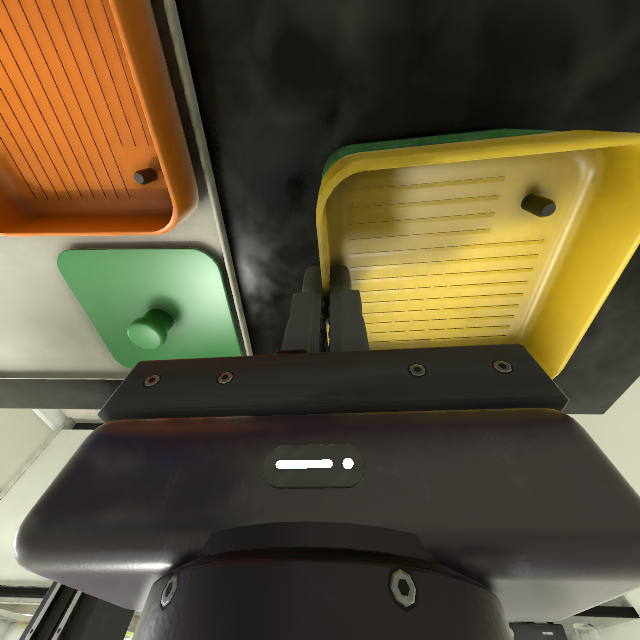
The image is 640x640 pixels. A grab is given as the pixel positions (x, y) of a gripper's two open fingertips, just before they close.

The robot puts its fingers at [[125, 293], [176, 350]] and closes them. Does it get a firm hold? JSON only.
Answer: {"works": true}

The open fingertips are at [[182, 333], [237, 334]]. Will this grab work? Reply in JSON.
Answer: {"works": false, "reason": "misses"}

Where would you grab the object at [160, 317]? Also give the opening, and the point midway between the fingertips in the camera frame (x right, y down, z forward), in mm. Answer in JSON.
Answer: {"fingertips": [[128, 304], [183, 338]], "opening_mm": 52, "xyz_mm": [-145, 2, 247]}

